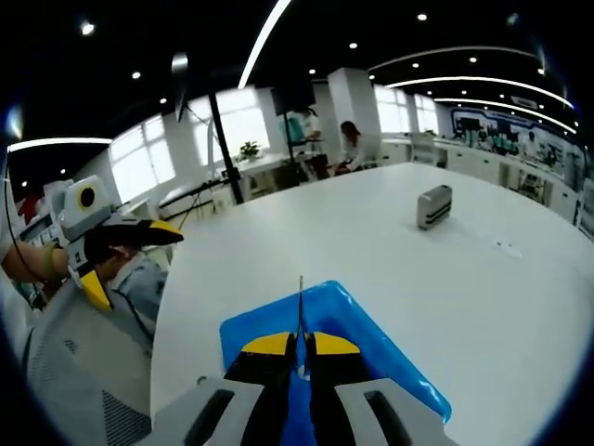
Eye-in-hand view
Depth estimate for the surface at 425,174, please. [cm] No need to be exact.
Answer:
~69 cm
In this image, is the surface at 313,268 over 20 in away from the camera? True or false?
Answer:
False
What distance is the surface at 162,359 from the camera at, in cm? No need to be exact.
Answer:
~17 cm
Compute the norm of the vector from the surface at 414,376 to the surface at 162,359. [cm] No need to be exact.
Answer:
~27 cm
